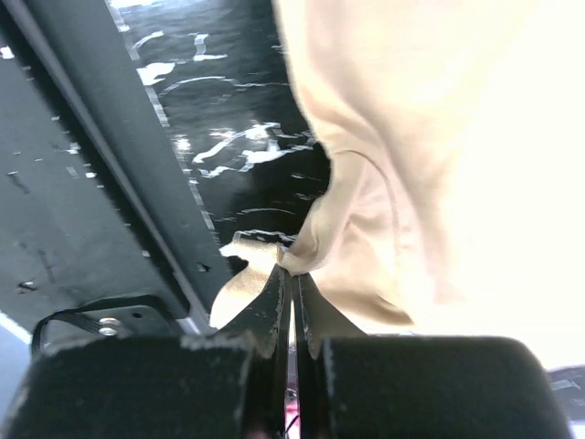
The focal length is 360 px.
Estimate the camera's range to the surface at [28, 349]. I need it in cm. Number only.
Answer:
27.2
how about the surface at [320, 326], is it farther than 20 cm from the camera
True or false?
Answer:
False
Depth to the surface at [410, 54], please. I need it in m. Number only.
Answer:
0.136
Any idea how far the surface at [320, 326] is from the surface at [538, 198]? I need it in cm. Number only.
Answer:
15.5
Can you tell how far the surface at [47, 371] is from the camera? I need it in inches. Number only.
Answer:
1.3
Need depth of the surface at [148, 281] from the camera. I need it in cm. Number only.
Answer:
22.7
